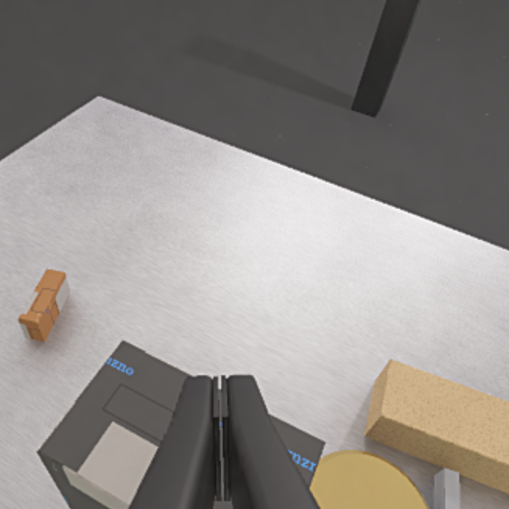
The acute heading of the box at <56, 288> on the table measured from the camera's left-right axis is 83°.
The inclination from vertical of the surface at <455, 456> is 0°.
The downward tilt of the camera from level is 46°.
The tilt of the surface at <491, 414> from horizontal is 0°.
